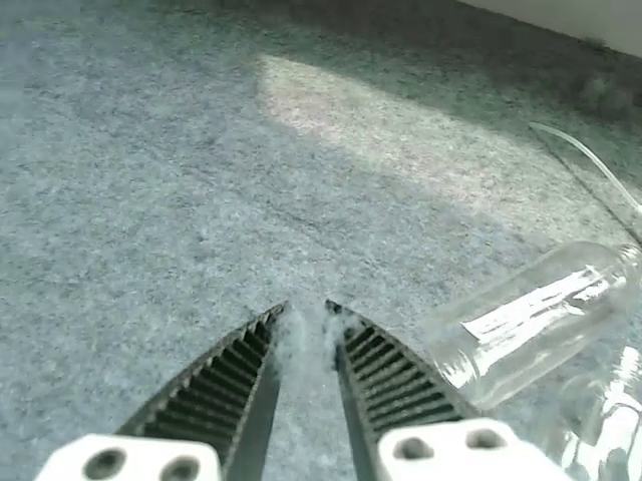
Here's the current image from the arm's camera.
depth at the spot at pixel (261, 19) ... 14.7 inches
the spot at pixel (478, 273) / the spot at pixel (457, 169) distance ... 3.0 inches
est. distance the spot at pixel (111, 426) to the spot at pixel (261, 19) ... 12.7 inches
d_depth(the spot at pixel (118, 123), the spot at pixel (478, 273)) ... 2.1 inches
